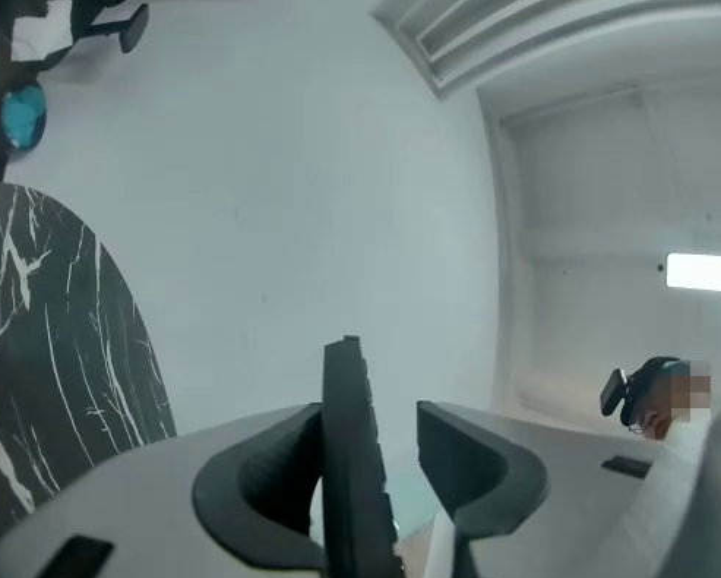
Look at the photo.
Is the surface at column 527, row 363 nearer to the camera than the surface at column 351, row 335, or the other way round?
the surface at column 351, row 335
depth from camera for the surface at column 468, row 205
120.2 centimeters
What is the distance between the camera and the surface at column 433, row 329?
108.4 centimeters
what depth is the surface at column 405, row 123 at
94.1 centimeters
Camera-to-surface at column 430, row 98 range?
103.6 centimeters
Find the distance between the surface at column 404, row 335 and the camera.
98.2 centimeters
